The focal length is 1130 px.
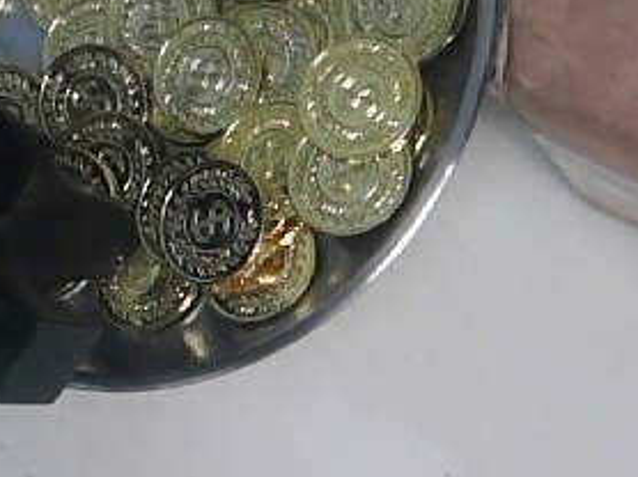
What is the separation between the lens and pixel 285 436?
0.992 ft

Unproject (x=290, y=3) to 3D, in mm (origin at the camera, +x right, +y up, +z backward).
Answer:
(-7, 58, -289)

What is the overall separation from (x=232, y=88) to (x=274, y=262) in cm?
4.7

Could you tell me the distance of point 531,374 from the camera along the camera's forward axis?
0.279 meters

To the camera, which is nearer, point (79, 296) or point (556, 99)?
point (556, 99)

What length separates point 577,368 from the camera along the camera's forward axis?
275mm

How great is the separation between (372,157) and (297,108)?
0.025 m

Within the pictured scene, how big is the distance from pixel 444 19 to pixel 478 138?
0.040m

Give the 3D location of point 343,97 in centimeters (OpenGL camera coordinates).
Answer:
(0.6, 3.4, -27.4)

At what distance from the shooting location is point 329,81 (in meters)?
0.277

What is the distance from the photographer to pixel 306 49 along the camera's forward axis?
28.4 centimetres

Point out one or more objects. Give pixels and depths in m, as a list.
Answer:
- plate [480,5]: 0.266 m

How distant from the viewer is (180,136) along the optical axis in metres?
0.290

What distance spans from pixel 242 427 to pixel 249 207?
0.219ft

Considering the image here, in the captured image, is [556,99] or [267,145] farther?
[267,145]

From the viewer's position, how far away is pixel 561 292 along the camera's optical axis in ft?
0.918

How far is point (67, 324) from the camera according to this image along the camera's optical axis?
21.9 centimetres

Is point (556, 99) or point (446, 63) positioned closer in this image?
point (556, 99)
